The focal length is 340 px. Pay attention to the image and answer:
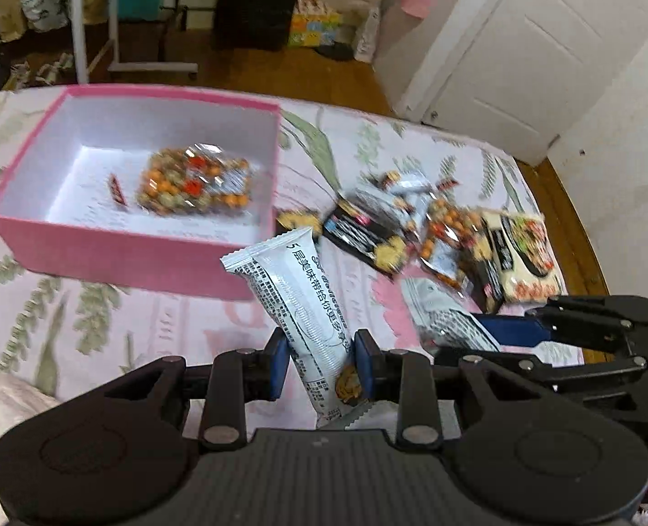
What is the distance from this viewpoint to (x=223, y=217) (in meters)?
0.397

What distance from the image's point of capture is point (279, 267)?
0.487 ft

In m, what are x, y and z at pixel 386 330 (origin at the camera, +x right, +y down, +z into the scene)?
(0.073, 0.078, 0.386)

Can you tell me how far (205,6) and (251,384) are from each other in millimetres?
1819

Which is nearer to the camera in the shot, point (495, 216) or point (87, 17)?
point (495, 216)

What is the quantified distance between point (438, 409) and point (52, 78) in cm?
160.8

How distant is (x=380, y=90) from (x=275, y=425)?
1.615m

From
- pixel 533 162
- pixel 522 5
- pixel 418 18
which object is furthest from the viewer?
pixel 533 162

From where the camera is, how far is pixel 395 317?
39.9 centimetres

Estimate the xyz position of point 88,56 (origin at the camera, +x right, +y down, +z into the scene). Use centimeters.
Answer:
(-89.6, -78.8, 87.7)

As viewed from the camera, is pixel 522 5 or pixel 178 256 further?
pixel 522 5

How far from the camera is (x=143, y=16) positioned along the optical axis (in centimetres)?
102.2

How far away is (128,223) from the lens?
355 mm

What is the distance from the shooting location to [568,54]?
3.366 ft

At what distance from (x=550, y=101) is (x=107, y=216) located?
1.855m

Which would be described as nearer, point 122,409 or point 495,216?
point 122,409

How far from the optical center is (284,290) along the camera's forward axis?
0.146 metres

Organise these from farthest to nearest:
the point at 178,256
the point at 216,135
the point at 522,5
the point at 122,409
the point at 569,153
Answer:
the point at 569,153 > the point at 522,5 > the point at 216,135 > the point at 178,256 > the point at 122,409

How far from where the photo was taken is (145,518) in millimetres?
36

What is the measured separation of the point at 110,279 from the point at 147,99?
8.62 inches

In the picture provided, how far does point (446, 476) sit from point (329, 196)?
1.423 feet

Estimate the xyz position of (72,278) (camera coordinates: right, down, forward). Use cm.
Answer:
(-28.1, 1.9, 30.6)

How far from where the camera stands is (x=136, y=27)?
41.86 inches
